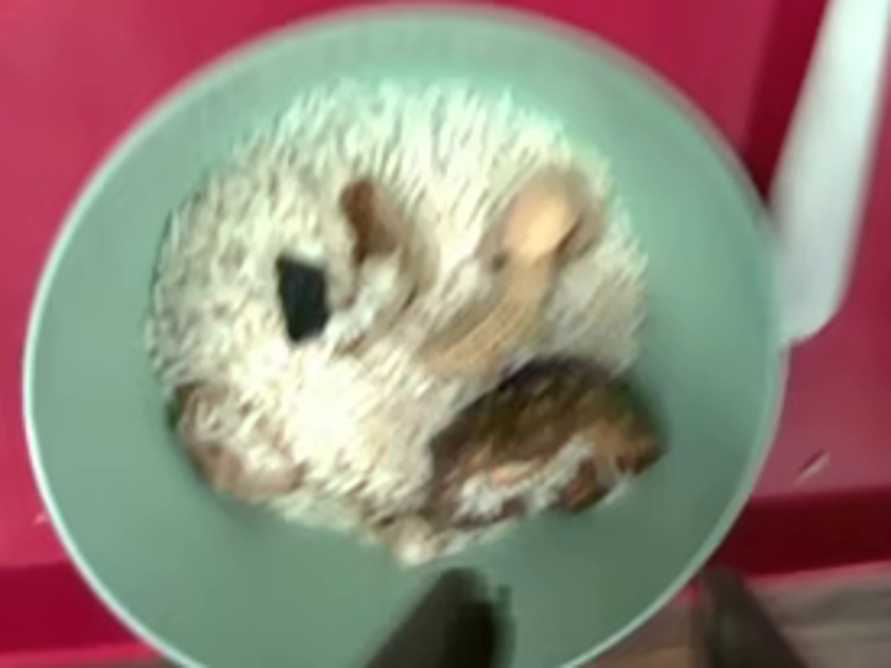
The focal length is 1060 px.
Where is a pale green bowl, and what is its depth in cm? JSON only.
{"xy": [260, 598], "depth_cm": 19.0}
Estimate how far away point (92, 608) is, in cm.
20.2
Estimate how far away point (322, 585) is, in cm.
20.0
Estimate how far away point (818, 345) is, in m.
0.238
